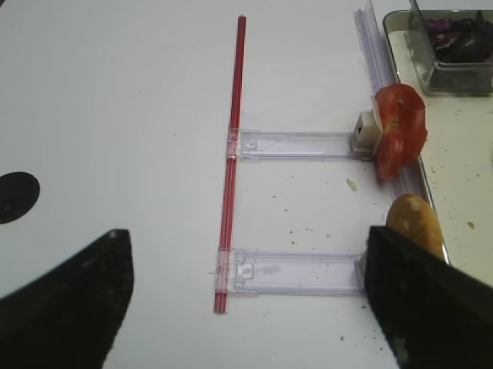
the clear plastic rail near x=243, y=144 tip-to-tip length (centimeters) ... 13.2
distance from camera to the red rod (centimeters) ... 31.9
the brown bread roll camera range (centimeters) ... 27.2
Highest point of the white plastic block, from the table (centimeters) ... 4.8
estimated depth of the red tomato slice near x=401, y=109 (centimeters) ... 35.7
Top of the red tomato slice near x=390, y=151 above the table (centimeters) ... 5.4
